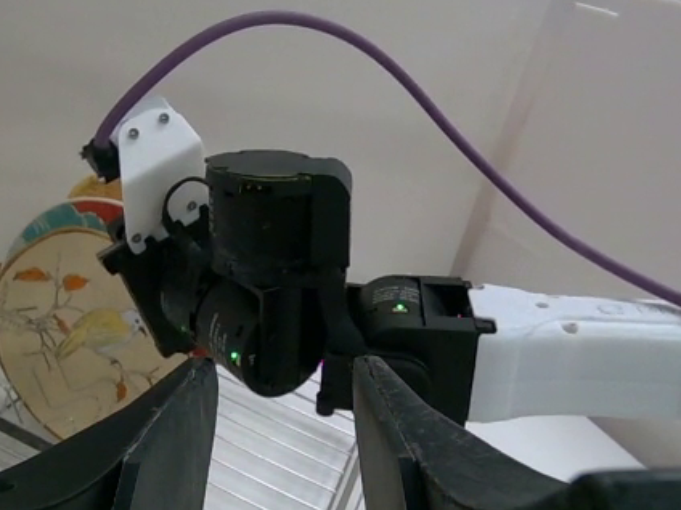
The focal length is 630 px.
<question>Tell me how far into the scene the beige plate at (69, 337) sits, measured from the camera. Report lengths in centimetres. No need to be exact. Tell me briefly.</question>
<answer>Around 52 centimetres.</answer>
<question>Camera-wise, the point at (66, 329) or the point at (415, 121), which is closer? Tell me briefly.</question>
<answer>The closer one is the point at (66, 329).</answer>
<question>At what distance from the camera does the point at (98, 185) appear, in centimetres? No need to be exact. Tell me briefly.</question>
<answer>Depth: 58 centimetres.</answer>
